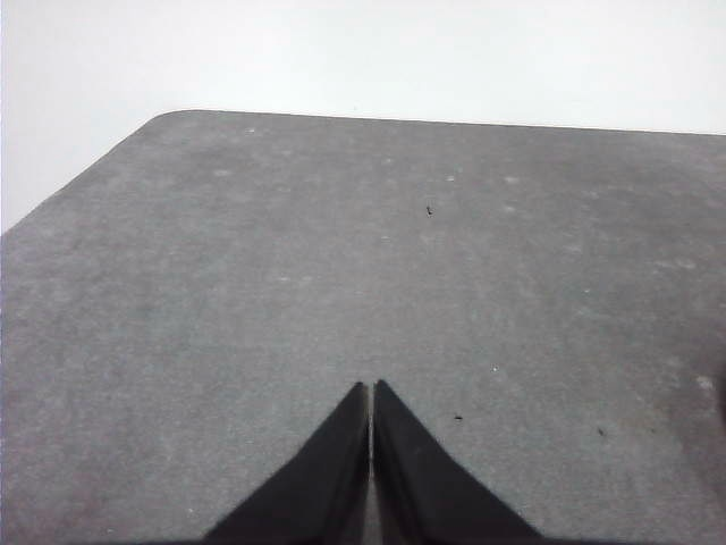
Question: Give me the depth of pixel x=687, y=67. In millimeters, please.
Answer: approximately 678 mm

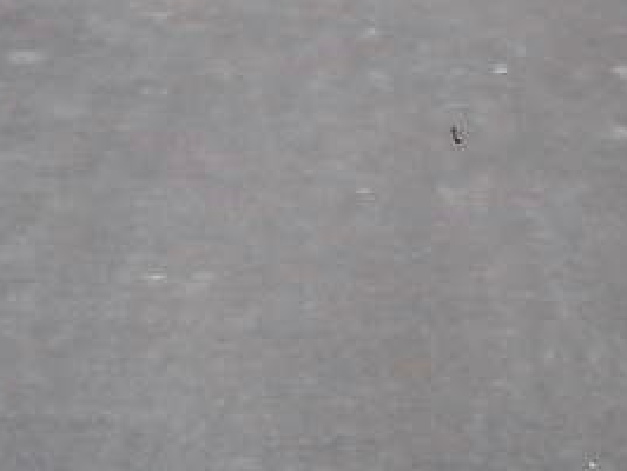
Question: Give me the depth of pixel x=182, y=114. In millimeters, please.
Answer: approximately 496 mm

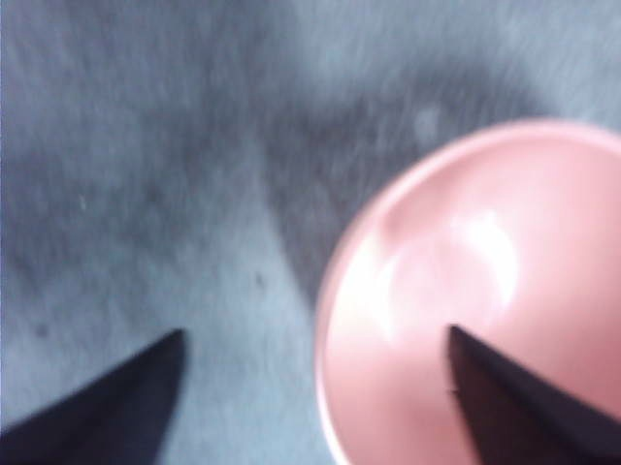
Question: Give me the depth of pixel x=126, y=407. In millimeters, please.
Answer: approximately 90 mm

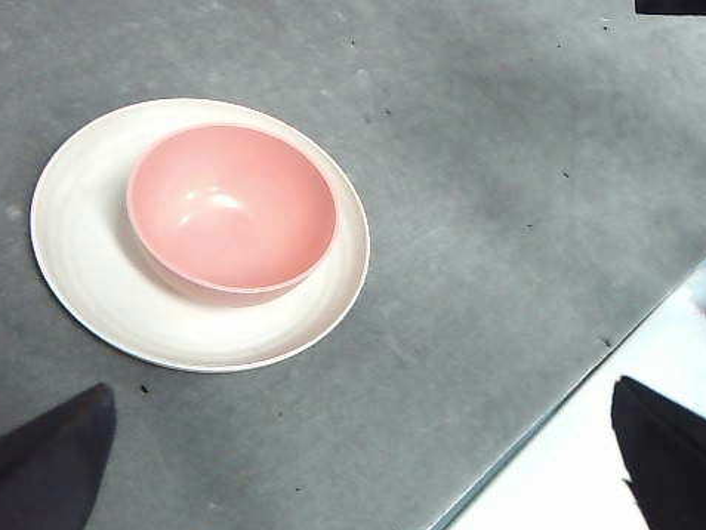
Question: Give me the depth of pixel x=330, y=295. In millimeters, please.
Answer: approximately 430 mm

